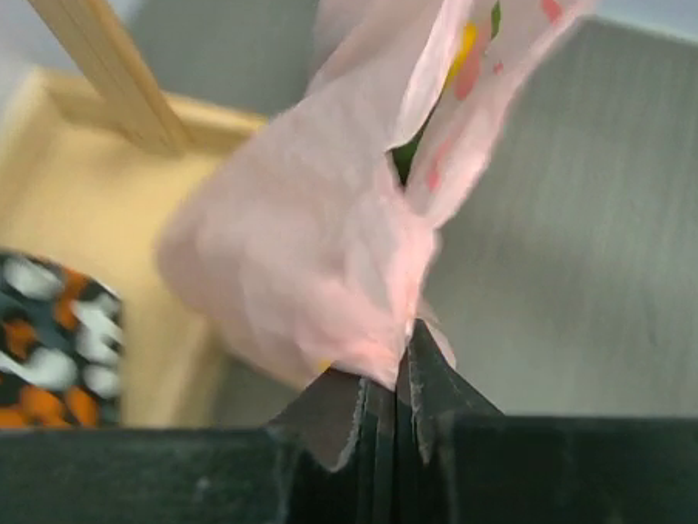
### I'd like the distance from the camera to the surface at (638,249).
0.469 meters.

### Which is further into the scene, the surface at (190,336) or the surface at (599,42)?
The surface at (599,42).

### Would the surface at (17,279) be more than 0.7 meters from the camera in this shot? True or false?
False.

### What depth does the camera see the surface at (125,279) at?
0.508 meters.

